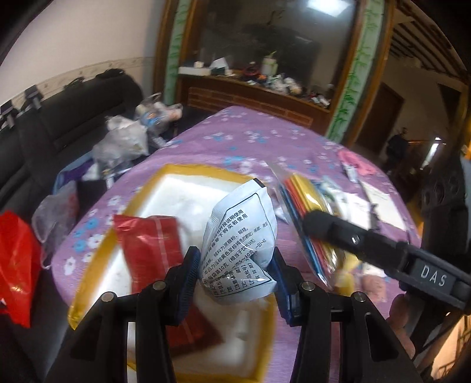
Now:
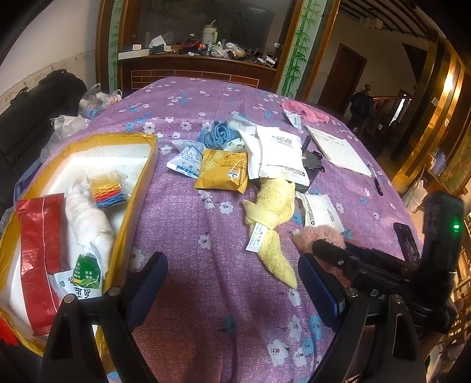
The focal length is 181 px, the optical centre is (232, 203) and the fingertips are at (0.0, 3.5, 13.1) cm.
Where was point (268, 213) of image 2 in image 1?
[350, 261]
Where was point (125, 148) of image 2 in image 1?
[230, 184]
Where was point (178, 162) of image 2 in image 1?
[283, 210]
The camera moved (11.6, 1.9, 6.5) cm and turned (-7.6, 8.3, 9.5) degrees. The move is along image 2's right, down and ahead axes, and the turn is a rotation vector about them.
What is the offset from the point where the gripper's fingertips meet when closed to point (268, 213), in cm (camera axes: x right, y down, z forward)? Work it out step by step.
Same point in image 1: (350, 261)
Lens distortion: too large to triangulate
Estimated depth ≈ 19.7 cm
Right of the camera = (x − centre x) × depth ÷ focal length = (268 − 232) × 19.7 ÷ 181 = 3.9 cm
Down from the camera = (y − centre y) × depth ÷ focal length = (213 − 203) × 19.7 ÷ 181 = 1.1 cm
Offset = (right, down, depth) − fingertips = (3.9, 1.1, 19.7) − (0.0, 3.5, 13.1) = (3.9, -2.4, 6.6) cm
Between the fingers? no
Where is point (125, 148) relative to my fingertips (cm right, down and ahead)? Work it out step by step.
Same point in image 1: (230, 184)
Lens distortion: too large to triangulate
Estimated depth ≈ 24.2 cm
Right of the camera ≈ -17.0 cm
Down from the camera ≈ -8.8 cm
Offset = (right, down, depth) − fingertips = (-17.0, -8.8, 24.2) − (0.0, 3.5, 13.1) = (-17.0, -12.3, 11.1) cm
Between the fingers? no
